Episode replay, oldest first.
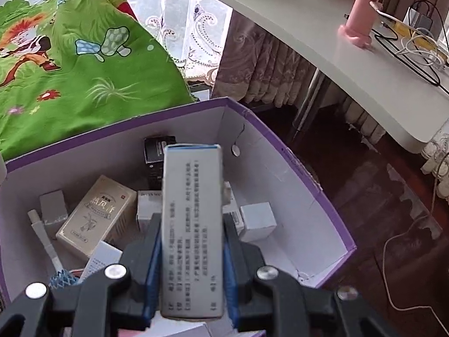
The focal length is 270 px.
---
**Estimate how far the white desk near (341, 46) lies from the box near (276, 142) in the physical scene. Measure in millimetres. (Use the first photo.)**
About 186 mm apart.

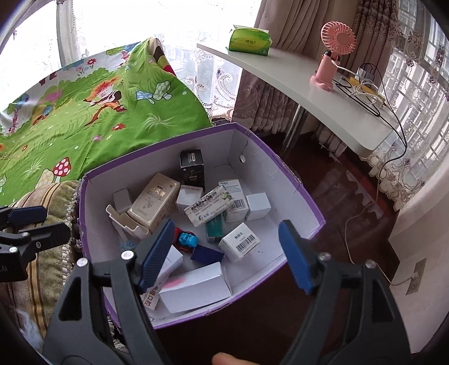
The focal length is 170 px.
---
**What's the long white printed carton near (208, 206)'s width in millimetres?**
It's about 38 mm across.

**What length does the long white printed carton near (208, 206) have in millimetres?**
It's about 77 mm long.

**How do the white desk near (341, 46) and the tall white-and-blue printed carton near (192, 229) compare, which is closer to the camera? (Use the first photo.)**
The tall white-and-blue printed carton is closer.

